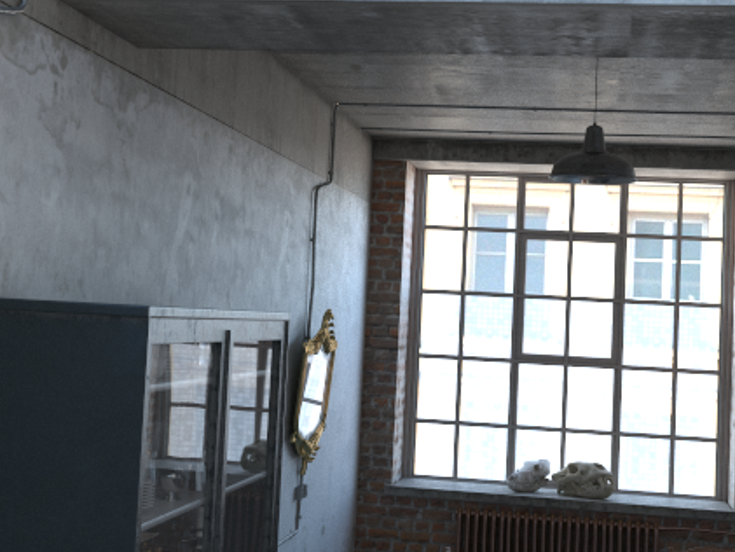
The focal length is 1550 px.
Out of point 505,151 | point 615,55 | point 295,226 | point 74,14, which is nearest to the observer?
point 74,14

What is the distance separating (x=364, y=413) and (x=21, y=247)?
856cm

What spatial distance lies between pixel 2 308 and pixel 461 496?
8.96 metres

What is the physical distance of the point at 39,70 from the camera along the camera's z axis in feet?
18.3

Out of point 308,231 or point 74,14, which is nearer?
point 74,14

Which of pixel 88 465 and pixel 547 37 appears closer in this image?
pixel 88 465

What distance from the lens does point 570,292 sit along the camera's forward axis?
47.2 feet

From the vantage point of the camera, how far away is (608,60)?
927cm

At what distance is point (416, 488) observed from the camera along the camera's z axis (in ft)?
44.9

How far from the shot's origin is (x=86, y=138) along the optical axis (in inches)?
241

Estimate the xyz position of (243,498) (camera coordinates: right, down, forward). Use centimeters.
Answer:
(-54, 96, 672)

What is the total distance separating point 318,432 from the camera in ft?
37.3

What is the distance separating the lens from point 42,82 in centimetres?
561

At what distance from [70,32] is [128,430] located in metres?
1.71

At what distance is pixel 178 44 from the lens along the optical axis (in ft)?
21.7

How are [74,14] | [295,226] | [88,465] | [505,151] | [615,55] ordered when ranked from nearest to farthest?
[88,465]
[74,14]
[615,55]
[295,226]
[505,151]

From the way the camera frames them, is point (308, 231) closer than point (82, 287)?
No

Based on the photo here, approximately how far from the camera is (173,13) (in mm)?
5894

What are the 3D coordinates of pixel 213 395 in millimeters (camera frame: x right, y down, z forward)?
(-605, 468, 6097)

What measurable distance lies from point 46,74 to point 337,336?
697 cm

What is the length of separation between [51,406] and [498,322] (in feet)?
31.8

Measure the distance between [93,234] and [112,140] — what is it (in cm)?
44

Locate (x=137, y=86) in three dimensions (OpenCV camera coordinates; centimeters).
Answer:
(-102, -84, 676)
